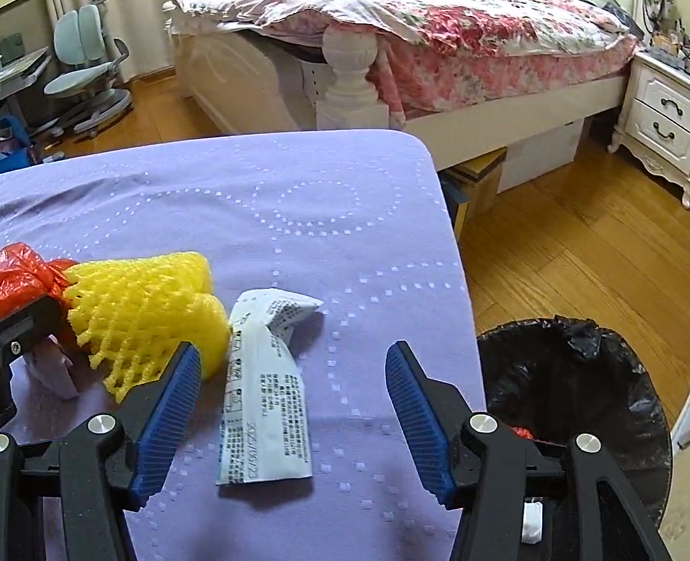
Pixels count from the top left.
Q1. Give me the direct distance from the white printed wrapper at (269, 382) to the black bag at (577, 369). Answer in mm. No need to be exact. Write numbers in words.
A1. Three hundred nine millimetres

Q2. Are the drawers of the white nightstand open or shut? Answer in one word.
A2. Shut

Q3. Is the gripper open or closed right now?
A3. The gripper is open, with a wide gap between its two blue-padded fingers.

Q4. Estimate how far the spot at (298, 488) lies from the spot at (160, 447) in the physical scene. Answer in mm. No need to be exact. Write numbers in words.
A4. Seventy-two millimetres

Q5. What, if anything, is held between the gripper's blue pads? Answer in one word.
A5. Nothing

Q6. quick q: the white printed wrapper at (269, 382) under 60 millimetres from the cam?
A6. No

